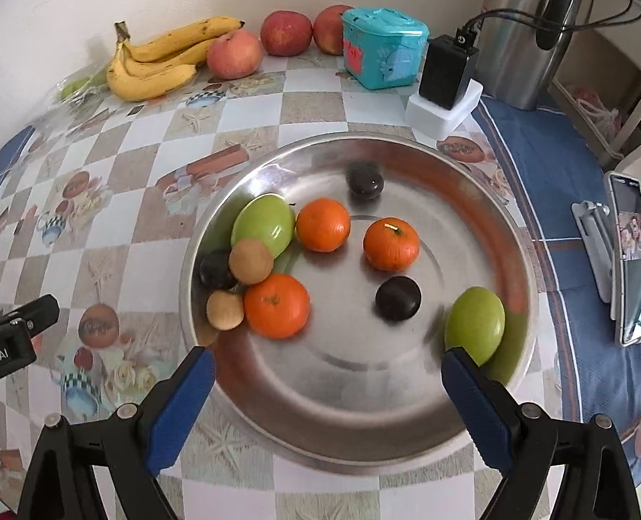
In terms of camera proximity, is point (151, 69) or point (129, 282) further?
point (151, 69)

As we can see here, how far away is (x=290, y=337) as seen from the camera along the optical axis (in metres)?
0.186

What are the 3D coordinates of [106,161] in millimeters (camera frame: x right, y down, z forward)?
(-258, -120, 270)

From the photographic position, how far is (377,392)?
0.554ft

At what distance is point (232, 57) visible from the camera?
0.280 metres

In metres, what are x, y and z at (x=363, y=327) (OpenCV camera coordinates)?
(0.028, 0.044, 0.187)

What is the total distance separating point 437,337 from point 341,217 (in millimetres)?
103

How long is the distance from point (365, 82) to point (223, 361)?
311mm

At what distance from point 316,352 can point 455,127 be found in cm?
25.5

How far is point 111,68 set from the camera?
0.289 metres

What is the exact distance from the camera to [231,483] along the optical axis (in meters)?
0.144

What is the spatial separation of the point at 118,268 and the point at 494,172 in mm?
358

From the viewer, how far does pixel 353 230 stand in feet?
0.712

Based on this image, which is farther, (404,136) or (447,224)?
(404,136)

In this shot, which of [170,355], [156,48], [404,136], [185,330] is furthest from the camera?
[156,48]

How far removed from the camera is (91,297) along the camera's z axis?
202mm

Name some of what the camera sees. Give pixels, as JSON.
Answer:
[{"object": "stand", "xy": [598, 253]}]

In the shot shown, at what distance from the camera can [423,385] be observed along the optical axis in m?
0.169
